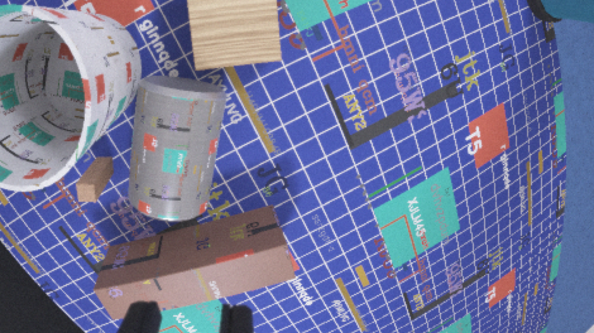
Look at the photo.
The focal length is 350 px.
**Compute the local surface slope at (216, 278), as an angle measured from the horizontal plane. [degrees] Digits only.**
0

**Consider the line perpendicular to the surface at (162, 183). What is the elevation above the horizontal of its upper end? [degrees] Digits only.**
84

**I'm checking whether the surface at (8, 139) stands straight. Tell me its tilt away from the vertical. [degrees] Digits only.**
0

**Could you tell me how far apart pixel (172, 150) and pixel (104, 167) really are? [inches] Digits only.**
3.6

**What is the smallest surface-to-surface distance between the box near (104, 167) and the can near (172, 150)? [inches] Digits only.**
0.9

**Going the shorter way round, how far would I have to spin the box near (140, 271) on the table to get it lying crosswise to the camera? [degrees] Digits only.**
11

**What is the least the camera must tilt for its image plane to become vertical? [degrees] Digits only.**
64

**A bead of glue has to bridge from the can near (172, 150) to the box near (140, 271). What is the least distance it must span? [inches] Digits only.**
1.4

